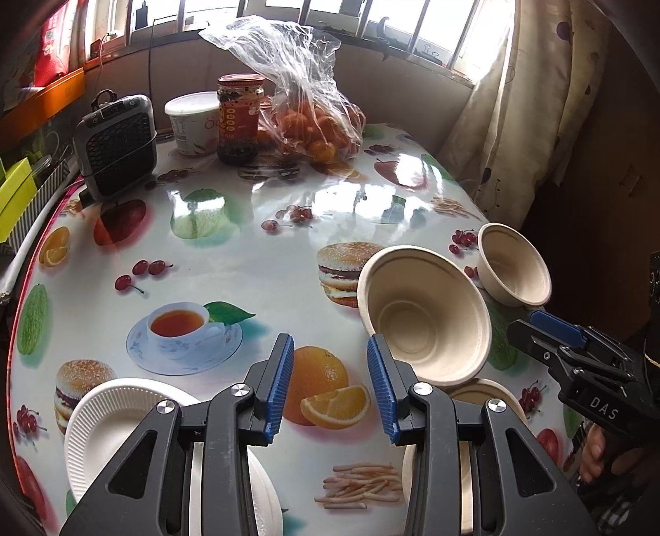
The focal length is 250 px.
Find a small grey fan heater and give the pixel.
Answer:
(118, 144)

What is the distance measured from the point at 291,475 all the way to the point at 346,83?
27.47 inches

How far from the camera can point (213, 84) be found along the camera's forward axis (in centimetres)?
41.5

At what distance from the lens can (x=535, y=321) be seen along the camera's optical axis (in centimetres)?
16.4

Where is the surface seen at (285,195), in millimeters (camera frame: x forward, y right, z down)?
(314, -56, -106)

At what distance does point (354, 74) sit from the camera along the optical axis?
0.462 metres

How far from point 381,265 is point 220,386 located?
166 millimetres

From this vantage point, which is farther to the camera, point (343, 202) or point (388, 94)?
point (388, 94)

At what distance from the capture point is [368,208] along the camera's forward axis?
33.2 centimetres

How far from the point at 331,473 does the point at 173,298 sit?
0.199m

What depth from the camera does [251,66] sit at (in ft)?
0.921

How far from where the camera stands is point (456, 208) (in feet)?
1.229

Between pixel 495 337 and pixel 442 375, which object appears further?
pixel 495 337

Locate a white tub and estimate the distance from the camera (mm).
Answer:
[192, 124], 286 mm

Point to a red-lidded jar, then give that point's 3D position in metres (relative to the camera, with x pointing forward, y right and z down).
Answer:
[239, 120], at (0.280, -0.119, -0.212)

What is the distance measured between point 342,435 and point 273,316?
0.116 m

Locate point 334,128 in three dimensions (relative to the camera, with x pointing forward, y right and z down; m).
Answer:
(0.347, 0.009, -0.230)

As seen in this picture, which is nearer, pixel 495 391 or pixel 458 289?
pixel 495 391

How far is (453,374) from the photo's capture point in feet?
0.551

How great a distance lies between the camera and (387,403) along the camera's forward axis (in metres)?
0.078
